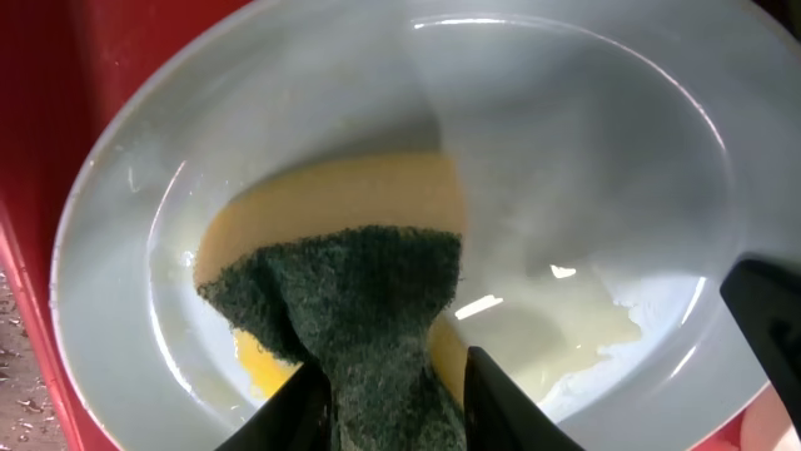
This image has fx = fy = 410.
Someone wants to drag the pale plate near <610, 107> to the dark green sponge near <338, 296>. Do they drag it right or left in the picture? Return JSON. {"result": "left"}
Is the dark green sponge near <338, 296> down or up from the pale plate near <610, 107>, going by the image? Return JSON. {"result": "down"}
